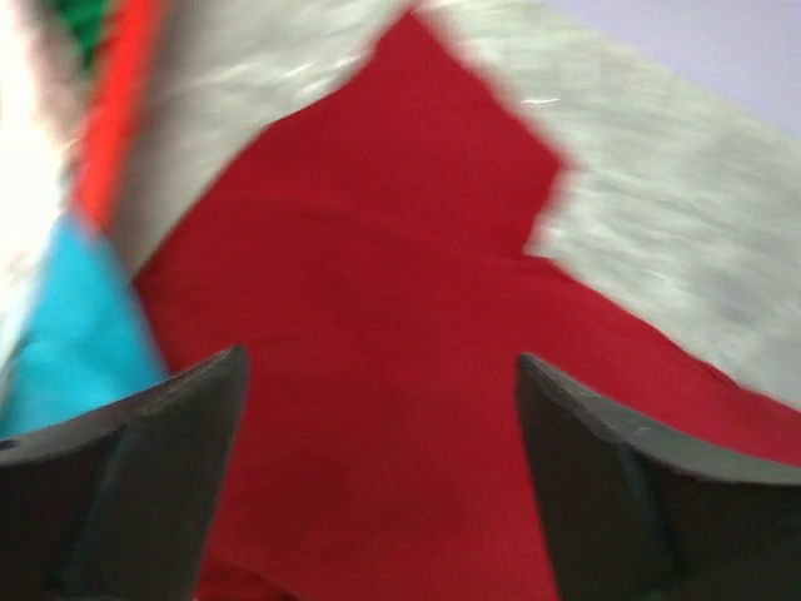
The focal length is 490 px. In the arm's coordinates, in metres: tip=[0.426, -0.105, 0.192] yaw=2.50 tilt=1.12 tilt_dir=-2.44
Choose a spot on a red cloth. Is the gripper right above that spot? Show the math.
Red cloth: pixel (352, 251)
Going straight down, the gripper lands at: (279, 377)
Error right in the image ≈ 0.042 m
Error up in the image ≈ 0.083 m
Image right, in the arm's axes = (cos(yaw), sin(yaw)) = (cos(2.50), sin(2.50)) = (-0.801, 0.598)
Image up, in the arm's axes = (-sin(yaw), cos(yaw)) = (-0.598, -0.801)
Move = error right * image right + error up * image up = 0.042 * (-0.801, 0.598) + 0.083 * (-0.598, -0.801) = (-0.083, -0.041) m
Goal = tip + move = (0.426, -0.105) + (-0.083, -0.041) = (0.343, -0.146) m
Distance to move = sqrt((-0.083)^2 + (-0.041)^2) = 0.093 m
Lined up (within 0.02 m)? 0.093 >= 0.02, so no
